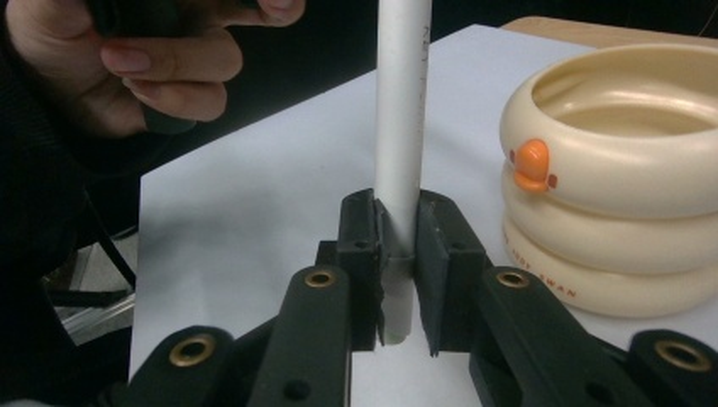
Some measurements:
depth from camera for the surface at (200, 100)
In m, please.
Roughly 0.158 m

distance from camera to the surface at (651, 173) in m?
Roughly 0.123 m

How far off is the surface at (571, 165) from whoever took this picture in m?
Roughly 0.135 m

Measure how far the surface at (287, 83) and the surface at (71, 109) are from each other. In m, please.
Roughly 0.400 m

